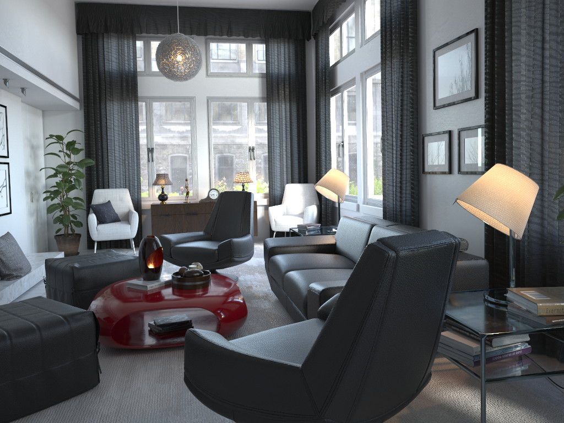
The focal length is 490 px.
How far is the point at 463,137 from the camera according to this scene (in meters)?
3.43

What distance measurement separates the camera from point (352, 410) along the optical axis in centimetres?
143

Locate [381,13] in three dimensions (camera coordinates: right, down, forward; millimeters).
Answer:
(926, -1661, 4544)

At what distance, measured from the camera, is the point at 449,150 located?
11.9ft

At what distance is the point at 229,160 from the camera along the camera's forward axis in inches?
277

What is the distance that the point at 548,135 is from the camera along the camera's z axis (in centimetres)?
252

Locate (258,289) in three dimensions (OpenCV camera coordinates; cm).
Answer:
(-20, 84, 418)

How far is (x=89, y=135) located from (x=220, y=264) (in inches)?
137

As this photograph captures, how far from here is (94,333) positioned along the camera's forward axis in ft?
7.56

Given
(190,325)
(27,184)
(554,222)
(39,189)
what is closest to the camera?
(554,222)

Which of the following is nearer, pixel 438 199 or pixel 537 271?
pixel 537 271

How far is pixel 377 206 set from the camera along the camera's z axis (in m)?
5.20

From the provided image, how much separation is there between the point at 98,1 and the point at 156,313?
189 inches

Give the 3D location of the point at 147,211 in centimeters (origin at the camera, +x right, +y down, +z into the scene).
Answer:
(-188, 27, 684)

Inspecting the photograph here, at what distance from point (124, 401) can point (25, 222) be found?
3949mm

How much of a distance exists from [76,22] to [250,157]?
2943 mm

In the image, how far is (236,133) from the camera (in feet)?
23.1

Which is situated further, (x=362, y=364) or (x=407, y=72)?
(x=407, y=72)

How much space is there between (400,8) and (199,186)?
3.83m

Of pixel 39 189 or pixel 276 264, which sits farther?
pixel 39 189

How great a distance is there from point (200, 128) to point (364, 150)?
2569 mm

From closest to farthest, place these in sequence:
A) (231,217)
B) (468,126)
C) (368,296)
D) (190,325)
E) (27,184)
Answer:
1. (368,296)
2. (190,325)
3. (468,126)
4. (231,217)
5. (27,184)

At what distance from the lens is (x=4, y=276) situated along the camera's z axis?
410 centimetres
